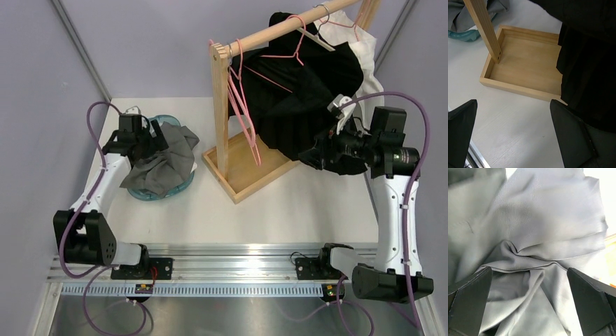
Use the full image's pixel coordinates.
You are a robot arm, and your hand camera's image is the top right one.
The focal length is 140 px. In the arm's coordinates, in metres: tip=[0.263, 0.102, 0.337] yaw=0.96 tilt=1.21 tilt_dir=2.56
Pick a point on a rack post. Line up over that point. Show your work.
Rack post: pixel (483, 26)
Spot straight below the gripper: (522, 123)
Offset right in the picture ~ -0.084 m
Offset up in the picture ~ 0.217 m
Picture right, in the arm's axes = (cos(yaw), sin(yaw)) = (cos(0.96), sin(0.96)) = (0.574, 0.819)
Picture up, in the arm's axes = (-sin(yaw), cos(yaw)) = (-0.819, 0.574)
Move = offset right * picture right + offset up * picture up = -0.084 * (0.574, 0.819) + 0.217 * (-0.819, 0.574) = (-0.226, 0.056) m
Target = tip + move = (0.263, 0.102) + (-0.226, 0.056) = (0.037, 0.158) m
Distance to move = sqrt((-0.226)**2 + 0.056**2) = 0.233 m
Lined up before the move (within 0.02 m)? 0.233 >= 0.02, so no
